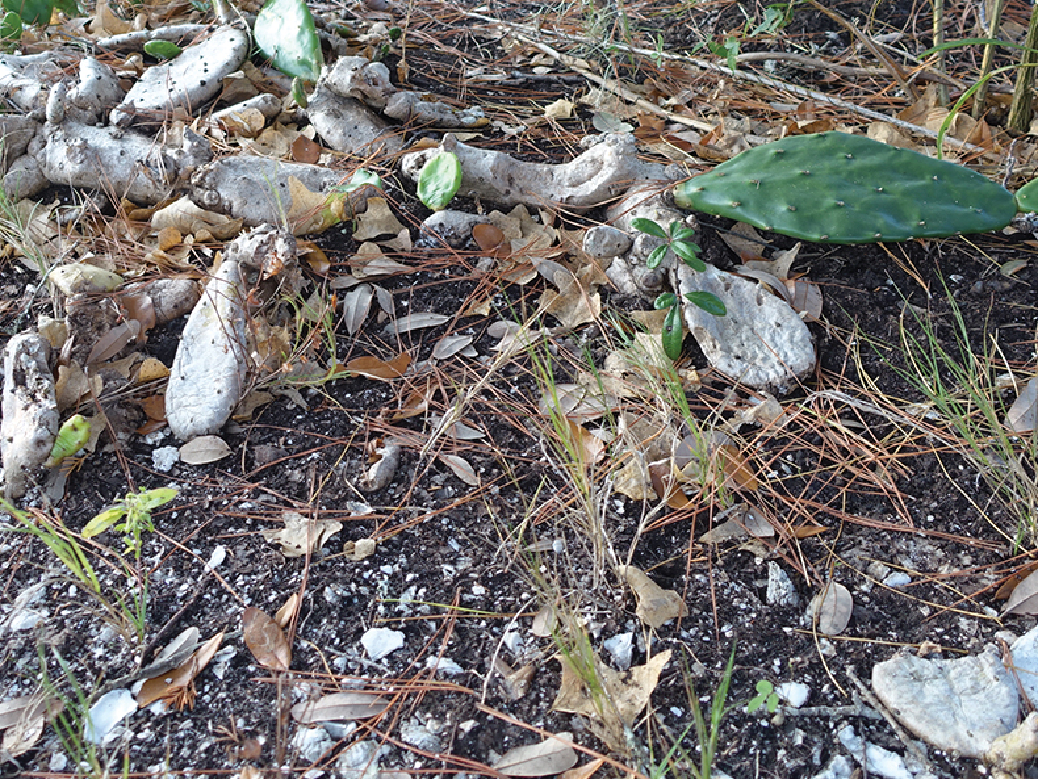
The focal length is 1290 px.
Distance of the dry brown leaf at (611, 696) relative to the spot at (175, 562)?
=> 0.233 m
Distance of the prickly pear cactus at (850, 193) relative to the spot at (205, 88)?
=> 0.463 m
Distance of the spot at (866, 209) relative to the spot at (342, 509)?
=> 0.360 m
